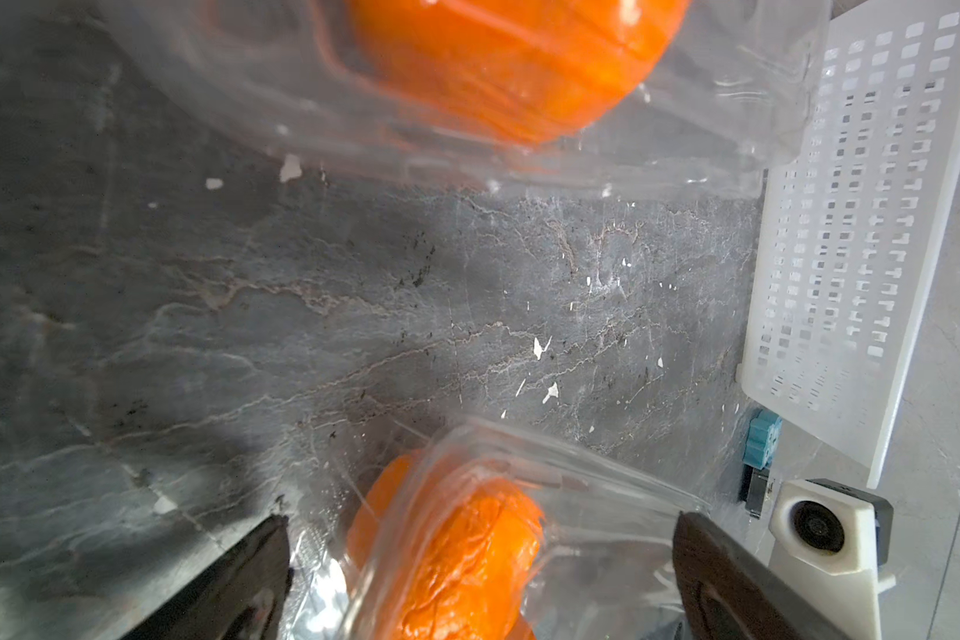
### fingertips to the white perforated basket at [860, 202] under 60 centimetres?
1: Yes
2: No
1

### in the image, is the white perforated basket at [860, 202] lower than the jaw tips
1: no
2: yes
1

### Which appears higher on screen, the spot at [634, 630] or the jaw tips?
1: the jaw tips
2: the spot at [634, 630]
1

